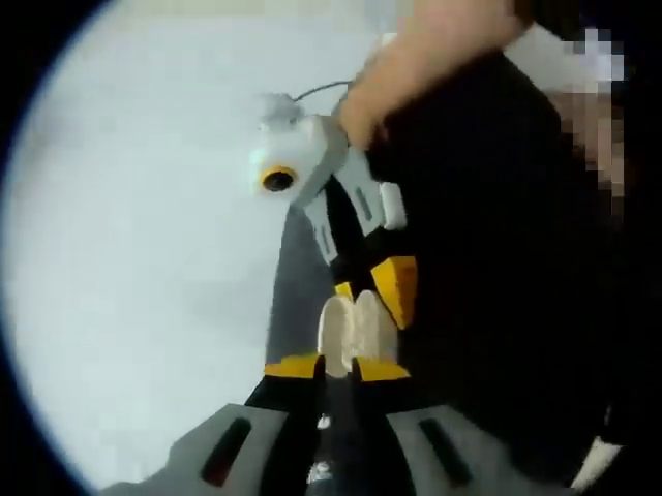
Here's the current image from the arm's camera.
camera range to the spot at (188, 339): 50 centimetres.
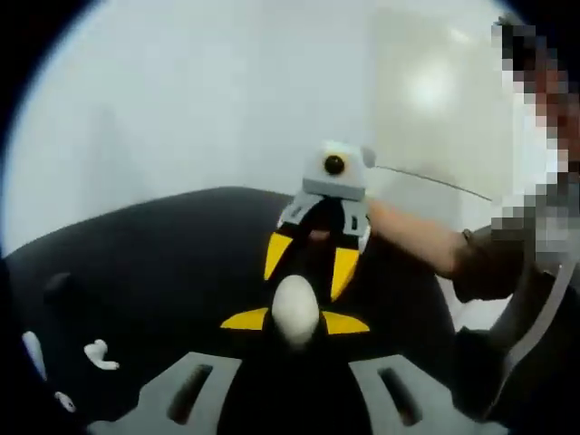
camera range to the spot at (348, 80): 50 centimetres.
